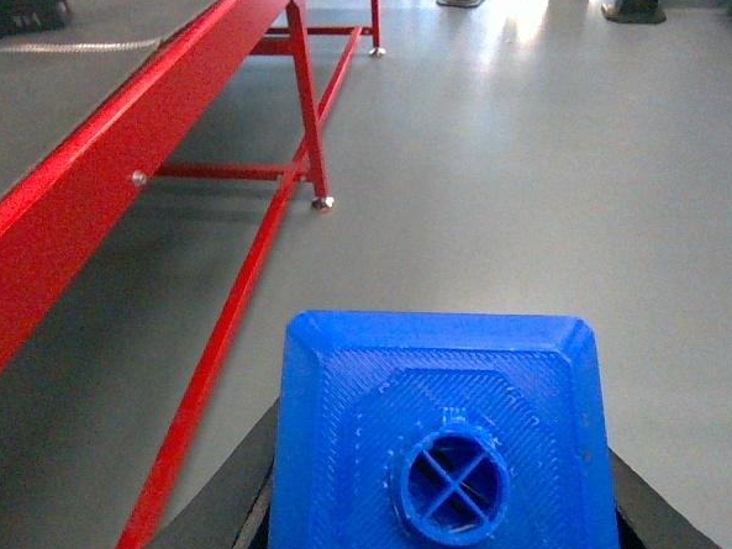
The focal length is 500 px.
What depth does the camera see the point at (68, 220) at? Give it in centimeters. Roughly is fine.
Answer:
55 centimeters.
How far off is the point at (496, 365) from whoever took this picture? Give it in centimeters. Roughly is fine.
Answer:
6 centimeters.
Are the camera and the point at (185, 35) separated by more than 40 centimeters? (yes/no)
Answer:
Yes.
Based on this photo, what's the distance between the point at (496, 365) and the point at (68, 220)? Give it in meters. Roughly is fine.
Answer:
0.59 meters.
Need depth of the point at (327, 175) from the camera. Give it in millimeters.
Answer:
1899 millimeters.
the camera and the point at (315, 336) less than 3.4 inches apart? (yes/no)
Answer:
Yes.
